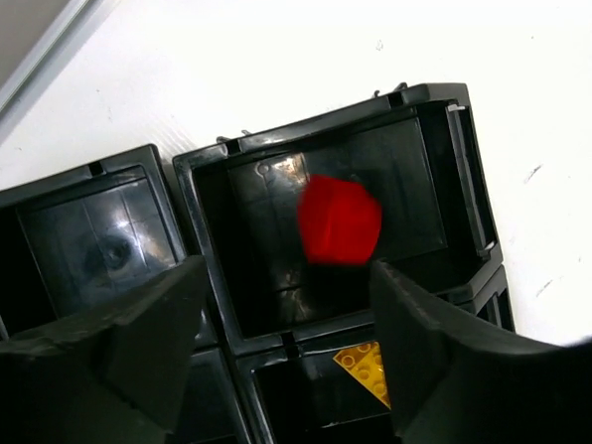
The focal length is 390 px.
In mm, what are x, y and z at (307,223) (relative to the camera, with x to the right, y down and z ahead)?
(7, 1, 252)

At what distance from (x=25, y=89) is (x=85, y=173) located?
0.517 ft

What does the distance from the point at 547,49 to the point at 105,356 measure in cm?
32.2

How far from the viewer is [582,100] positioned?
0.270 m

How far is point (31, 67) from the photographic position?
1.011ft

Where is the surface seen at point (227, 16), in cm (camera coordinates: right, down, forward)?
(-4.8, -14.7, 27.8)

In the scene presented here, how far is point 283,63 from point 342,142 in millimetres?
71

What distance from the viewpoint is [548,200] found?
280 mm

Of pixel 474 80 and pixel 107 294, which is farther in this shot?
pixel 107 294

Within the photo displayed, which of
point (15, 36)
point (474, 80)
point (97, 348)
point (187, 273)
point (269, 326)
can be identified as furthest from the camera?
point (15, 36)

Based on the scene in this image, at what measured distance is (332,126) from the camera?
20.5cm

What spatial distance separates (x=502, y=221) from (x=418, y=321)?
9.23 inches

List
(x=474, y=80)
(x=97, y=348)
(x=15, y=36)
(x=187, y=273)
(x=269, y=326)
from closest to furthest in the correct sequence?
(x=97, y=348) < (x=187, y=273) < (x=269, y=326) < (x=474, y=80) < (x=15, y=36)

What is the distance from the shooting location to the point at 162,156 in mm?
293

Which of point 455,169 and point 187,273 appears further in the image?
point 455,169

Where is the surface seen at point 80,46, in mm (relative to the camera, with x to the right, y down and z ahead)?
(-159, -130, 289)

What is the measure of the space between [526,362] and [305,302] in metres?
0.217

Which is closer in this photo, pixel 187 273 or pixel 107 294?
pixel 187 273

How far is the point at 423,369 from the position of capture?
0.272ft

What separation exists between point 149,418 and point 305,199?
0.182 meters

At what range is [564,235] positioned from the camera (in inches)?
11.12

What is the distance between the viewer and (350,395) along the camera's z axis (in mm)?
307

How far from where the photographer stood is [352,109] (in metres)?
0.204
